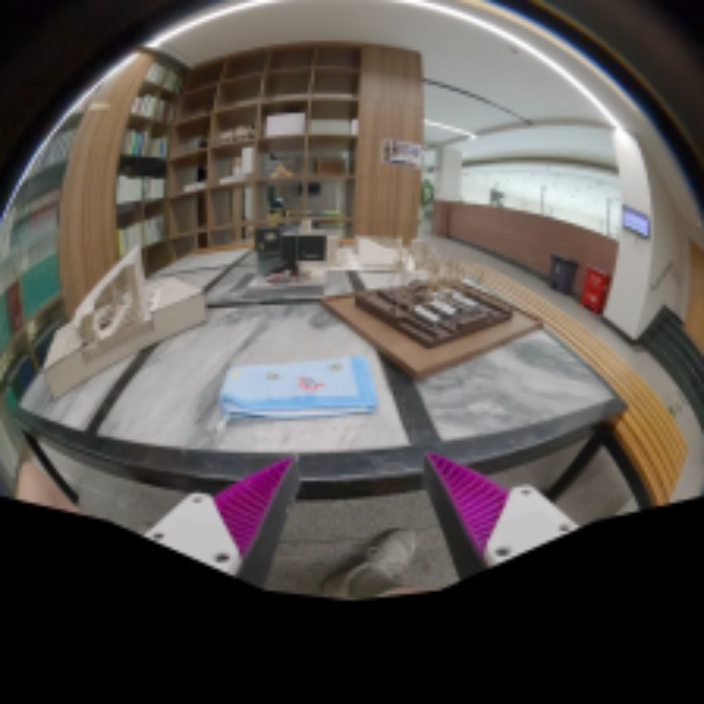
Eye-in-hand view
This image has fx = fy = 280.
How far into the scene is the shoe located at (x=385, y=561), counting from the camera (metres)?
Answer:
I'd say 0.492 m.
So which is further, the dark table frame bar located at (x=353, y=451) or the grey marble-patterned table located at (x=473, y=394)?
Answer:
The grey marble-patterned table is the farther one.
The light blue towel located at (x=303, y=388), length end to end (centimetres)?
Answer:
Around 25.2 cm, longest side.
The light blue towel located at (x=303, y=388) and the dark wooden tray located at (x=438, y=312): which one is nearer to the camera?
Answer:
Should be the light blue towel.
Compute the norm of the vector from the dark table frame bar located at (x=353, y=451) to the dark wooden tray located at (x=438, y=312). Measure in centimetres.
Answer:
My estimate is 45.0 cm.
